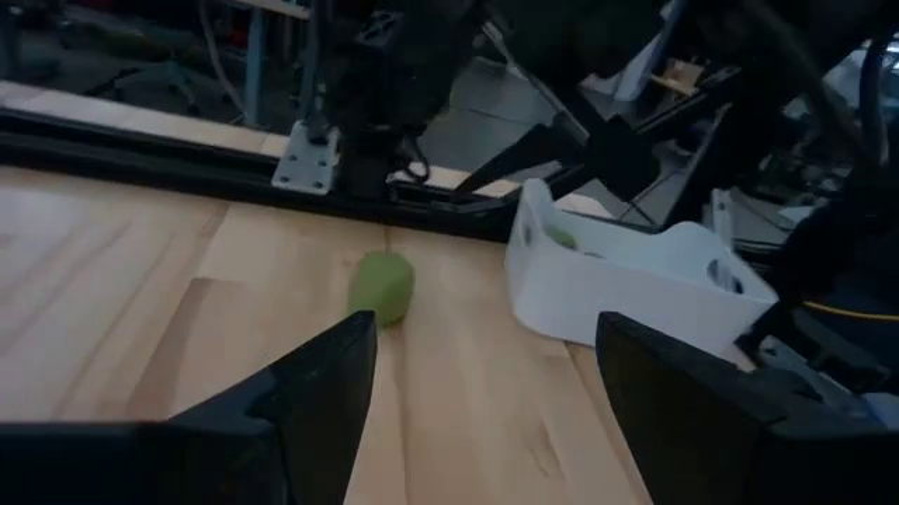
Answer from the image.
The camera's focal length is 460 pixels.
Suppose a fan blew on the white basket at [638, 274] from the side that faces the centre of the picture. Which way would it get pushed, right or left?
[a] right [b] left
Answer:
a
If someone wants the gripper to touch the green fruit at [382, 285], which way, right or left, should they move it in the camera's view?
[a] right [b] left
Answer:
b
